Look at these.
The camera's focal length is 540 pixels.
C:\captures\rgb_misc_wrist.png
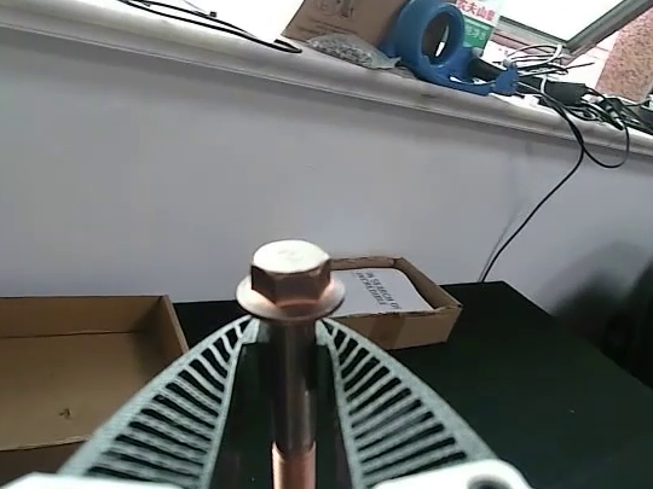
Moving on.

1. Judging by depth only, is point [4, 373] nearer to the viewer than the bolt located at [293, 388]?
nope
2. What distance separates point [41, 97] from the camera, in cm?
40.8
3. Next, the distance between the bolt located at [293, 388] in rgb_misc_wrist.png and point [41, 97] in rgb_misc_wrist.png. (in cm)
37.7
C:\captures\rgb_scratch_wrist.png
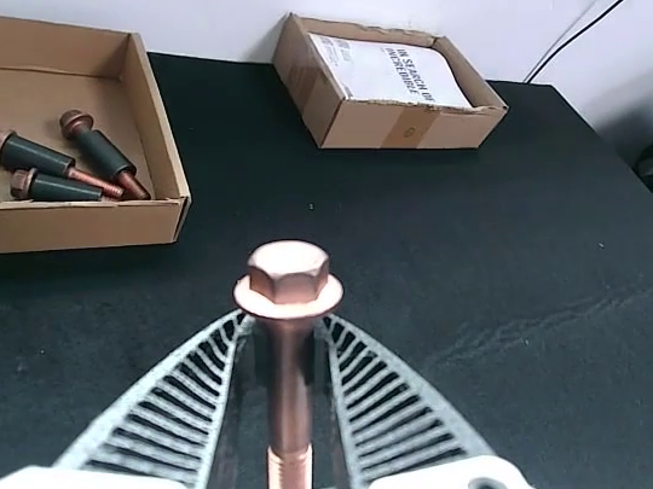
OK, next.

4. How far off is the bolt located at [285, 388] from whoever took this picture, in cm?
12.6
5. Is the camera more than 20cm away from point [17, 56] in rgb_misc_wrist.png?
yep
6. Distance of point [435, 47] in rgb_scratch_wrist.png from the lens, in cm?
54.8
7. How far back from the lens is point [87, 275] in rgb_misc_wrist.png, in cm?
49.1
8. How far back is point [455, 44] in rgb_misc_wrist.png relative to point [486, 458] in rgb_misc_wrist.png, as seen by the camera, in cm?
48.4
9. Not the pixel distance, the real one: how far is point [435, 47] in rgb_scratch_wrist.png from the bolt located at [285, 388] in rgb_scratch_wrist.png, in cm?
49.6
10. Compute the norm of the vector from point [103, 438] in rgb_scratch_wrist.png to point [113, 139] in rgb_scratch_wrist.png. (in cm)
31.2
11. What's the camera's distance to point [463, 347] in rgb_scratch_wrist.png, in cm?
37.1
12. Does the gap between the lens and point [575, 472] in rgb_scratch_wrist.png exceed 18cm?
yep
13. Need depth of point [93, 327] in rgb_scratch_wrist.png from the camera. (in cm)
28.3
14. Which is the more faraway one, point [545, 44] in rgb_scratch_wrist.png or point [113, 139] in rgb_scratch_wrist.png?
point [545, 44] in rgb_scratch_wrist.png
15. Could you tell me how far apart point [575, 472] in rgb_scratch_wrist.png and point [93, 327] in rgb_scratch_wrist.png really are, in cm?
29.5
